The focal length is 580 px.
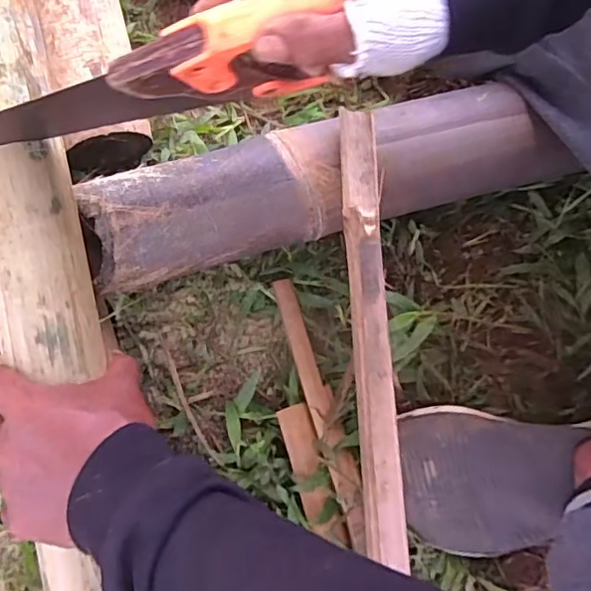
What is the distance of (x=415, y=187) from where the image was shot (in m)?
0.491

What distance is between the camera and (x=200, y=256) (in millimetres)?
460

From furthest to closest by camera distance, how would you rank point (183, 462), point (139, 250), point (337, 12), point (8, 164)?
point (139, 250) → point (8, 164) → point (183, 462) → point (337, 12)

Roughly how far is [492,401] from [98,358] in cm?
35.9

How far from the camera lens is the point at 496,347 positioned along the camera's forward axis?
57.7 cm

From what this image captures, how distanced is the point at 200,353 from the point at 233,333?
3.7cm

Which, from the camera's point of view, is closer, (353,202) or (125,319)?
(353,202)

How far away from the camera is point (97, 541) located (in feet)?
1.036

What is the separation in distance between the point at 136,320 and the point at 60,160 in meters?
0.199

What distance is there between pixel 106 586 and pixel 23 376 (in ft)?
0.454

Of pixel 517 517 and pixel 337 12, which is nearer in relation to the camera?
pixel 337 12

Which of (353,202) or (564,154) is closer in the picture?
(353,202)

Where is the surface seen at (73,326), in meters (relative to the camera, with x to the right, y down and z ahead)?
(-0.155, 0.020, 0.387)

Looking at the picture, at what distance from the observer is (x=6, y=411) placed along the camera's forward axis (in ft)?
1.167

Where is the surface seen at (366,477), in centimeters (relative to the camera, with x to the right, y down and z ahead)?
(4.6, 12.3, 43.9)

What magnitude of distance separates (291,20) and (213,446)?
389mm

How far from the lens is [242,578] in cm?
25.8

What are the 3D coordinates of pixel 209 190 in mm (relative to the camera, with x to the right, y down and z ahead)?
(-70, -85, 444)

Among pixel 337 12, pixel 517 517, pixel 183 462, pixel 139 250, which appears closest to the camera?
pixel 337 12

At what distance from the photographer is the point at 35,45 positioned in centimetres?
39.4

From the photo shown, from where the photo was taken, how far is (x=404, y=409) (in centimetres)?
55.3

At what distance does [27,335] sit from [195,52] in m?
0.219

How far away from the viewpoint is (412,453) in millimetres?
506
